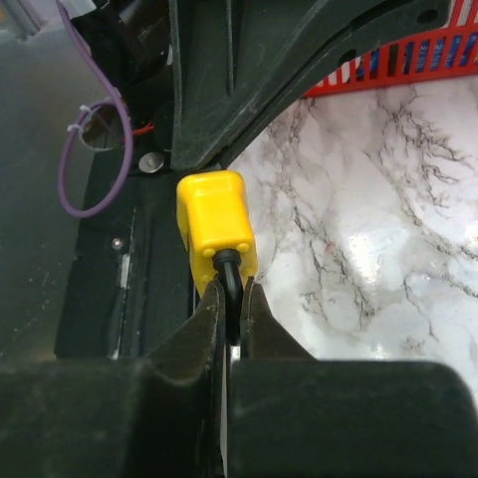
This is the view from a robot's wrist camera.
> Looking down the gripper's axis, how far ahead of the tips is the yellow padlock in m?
around 0.015 m
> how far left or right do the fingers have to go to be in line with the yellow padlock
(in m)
left by 0.009 m
